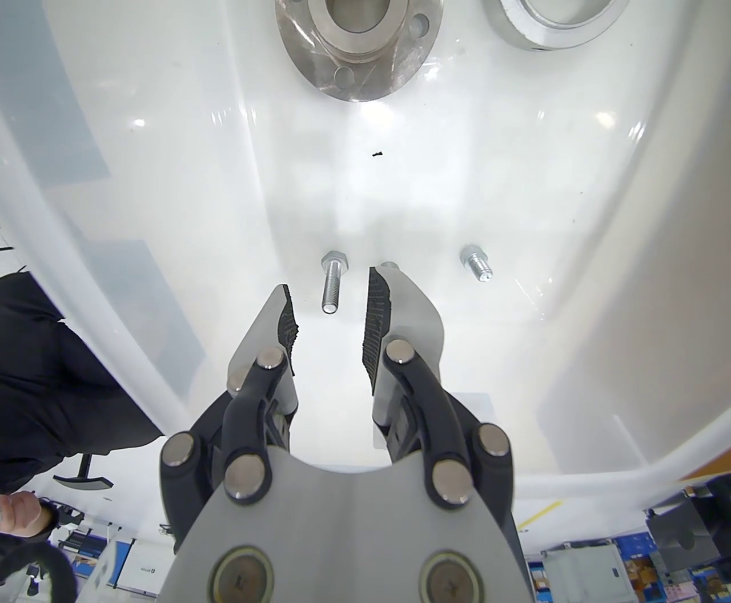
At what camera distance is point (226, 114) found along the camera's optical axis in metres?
0.115

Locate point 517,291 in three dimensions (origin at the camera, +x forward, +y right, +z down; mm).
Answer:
(163, 102, -2)

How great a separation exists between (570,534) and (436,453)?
18.451 ft

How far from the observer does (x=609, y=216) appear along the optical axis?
0.129m

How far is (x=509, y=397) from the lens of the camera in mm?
232

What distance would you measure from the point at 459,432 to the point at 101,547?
21.866ft

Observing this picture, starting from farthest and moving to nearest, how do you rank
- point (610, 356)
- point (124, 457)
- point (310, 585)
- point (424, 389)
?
point (124, 457) → point (610, 356) → point (424, 389) → point (310, 585)

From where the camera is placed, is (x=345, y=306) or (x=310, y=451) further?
(x=310, y=451)

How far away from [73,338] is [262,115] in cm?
100.4

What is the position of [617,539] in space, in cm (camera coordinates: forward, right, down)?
(360.2, 414.4, 374.5)

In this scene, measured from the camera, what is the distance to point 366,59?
0.090 metres

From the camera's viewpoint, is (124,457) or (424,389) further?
(124,457)

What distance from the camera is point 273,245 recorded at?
15.5 centimetres

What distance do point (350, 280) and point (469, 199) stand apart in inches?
3.10

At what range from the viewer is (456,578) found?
0.145ft

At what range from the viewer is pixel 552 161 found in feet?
0.382

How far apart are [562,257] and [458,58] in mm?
115

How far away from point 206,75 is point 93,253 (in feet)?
0.437

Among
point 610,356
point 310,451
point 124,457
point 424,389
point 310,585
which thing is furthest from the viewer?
point 124,457

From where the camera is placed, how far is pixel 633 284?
0.147m

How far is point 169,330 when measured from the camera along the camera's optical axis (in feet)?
0.679

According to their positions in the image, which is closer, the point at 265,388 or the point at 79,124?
the point at 265,388

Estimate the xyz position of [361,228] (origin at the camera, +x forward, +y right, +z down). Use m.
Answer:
(0.145, 0.006, -0.035)
